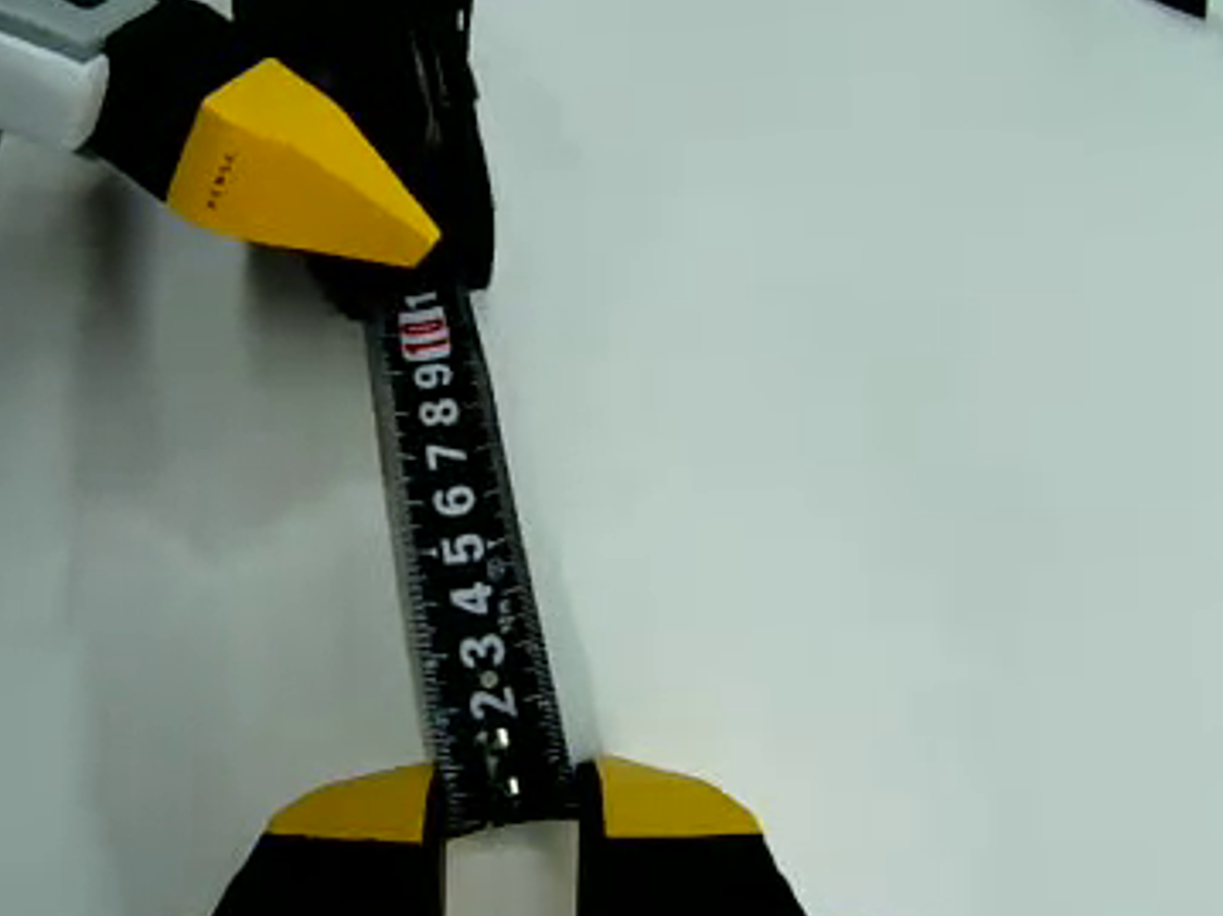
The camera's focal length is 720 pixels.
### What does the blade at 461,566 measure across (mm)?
20 mm

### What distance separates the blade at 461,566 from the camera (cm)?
12.3 cm

